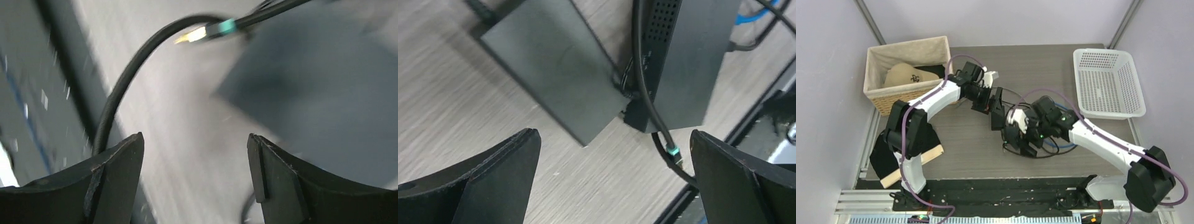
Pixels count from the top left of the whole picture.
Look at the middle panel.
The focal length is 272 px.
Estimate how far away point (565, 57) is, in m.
0.173
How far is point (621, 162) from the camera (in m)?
0.282
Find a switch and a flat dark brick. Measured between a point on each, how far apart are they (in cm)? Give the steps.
Switch: at (694, 36), depth ≈ 23.3 cm
Flat dark brick: at (543, 57), depth ≈ 16.4 cm
Difference in the image plane ≈ 11.4 cm
Depth difference = 23.3 - 16.4 = 6.9 cm
Straight-line distance = √(difference in the image plane² + depth difference²) = √(11.4² + 6.9²) = 13.3 cm
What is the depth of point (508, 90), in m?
0.194
